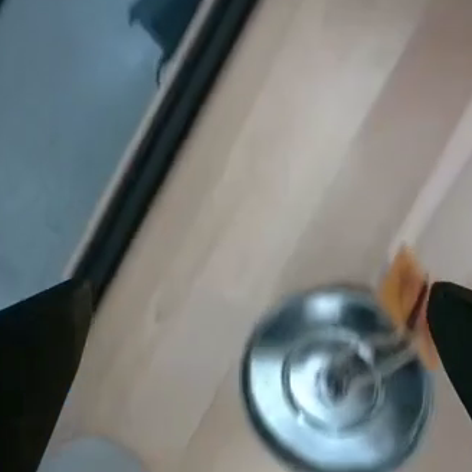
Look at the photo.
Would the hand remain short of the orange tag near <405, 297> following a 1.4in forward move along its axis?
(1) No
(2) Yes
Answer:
2
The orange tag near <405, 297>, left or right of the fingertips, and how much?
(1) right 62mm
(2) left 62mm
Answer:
1
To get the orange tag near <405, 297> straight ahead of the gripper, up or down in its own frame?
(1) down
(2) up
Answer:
1
